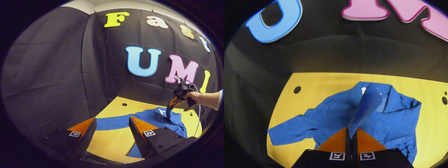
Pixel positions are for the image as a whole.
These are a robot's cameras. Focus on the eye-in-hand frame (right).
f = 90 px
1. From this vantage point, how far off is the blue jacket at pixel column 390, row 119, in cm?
26.4 centimetres or so.
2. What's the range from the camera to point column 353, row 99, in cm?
I'd say 37.8 centimetres.
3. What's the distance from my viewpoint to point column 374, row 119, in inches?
I'd estimate 11.3 inches.
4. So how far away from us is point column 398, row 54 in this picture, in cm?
It's roughly 25.2 centimetres from the lens.
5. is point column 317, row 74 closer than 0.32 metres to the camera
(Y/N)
N
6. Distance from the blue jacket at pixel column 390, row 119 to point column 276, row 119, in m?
About 0.605 metres, straight-line.
